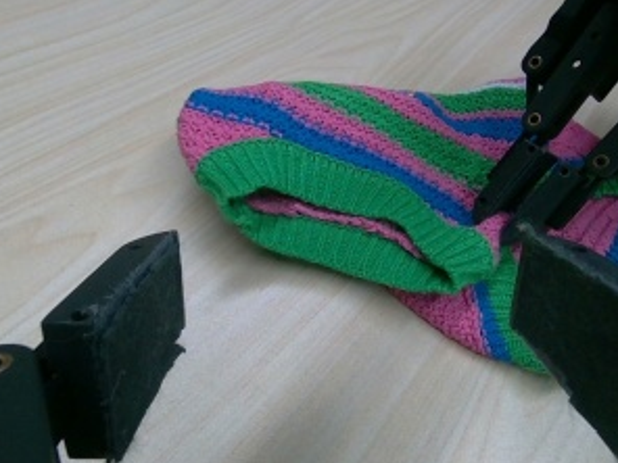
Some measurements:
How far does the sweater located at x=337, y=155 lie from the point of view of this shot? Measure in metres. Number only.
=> 0.196
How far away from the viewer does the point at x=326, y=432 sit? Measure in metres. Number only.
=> 0.148
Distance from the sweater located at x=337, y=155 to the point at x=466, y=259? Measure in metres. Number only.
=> 0.069
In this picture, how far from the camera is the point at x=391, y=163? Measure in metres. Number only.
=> 0.202
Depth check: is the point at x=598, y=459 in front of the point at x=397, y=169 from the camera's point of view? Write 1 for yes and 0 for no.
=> 1
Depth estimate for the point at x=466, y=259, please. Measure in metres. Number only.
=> 0.175
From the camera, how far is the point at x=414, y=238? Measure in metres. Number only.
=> 0.180
